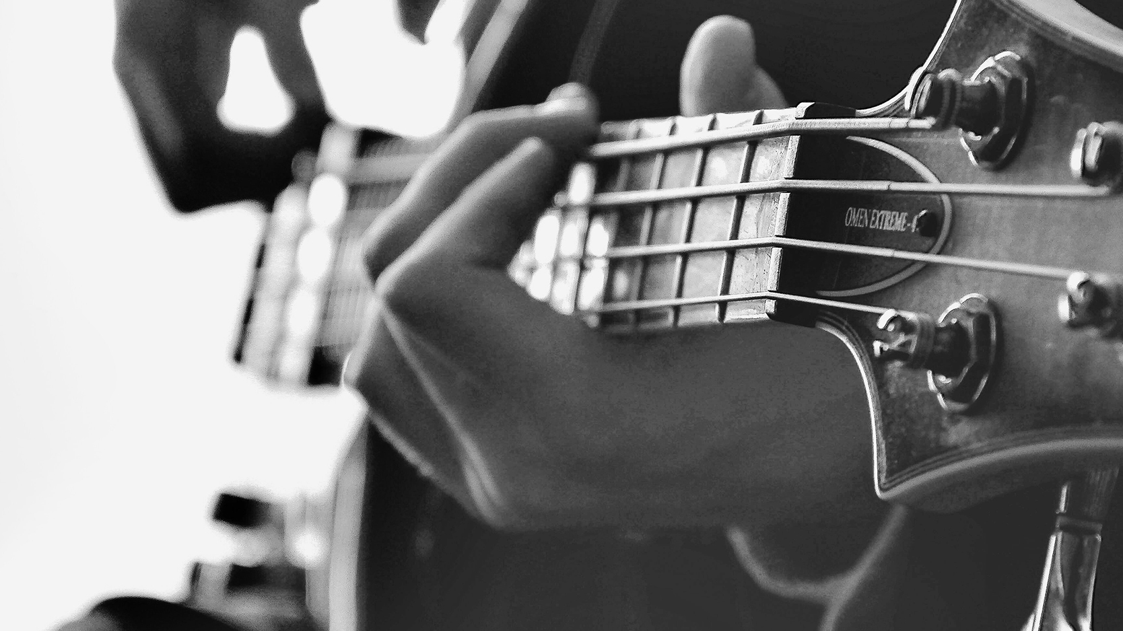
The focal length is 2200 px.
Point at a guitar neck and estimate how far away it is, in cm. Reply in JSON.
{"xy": [596, 231], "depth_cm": 79.5}
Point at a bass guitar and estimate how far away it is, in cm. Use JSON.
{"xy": [1038, 257], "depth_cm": 56.6}
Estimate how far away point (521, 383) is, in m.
0.773
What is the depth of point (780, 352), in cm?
76.7
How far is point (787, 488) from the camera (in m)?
0.763
